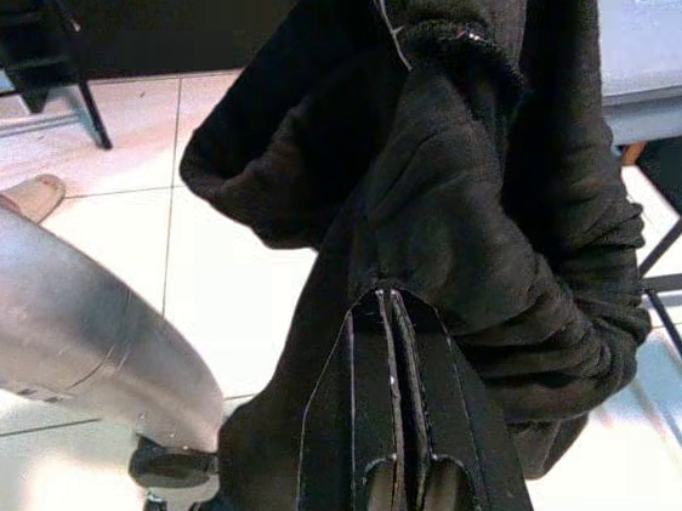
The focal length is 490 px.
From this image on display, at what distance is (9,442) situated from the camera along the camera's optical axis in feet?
2.631

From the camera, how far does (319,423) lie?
73 millimetres

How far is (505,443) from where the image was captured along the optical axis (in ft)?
0.240

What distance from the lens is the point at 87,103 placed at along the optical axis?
1201 millimetres

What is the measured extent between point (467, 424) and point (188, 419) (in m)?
0.400

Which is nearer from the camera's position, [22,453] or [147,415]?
[147,415]

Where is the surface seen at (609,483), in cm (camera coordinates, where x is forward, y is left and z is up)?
(75.9, -41.5, -35.2)

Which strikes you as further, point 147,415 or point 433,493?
point 147,415

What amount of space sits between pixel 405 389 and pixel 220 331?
87.0 cm

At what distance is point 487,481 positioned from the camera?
2.59 inches

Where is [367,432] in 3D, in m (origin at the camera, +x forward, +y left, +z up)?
(0.067, -0.004, -0.024)

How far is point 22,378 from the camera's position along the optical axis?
0.308 meters

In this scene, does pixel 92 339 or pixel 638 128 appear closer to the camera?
pixel 92 339

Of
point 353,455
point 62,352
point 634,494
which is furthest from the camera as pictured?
point 634,494

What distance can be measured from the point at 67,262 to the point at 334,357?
10.99 inches

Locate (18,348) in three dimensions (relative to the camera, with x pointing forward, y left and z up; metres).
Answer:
(0.289, 0.188, -0.054)

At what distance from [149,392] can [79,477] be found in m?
0.527

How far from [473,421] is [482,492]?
11 millimetres

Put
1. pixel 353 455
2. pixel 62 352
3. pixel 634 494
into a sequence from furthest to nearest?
pixel 634 494
pixel 62 352
pixel 353 455

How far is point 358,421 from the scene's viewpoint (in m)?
0.069

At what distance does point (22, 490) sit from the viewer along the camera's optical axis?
76.0cm

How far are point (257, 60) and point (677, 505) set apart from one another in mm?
886

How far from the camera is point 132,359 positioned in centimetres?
34.8
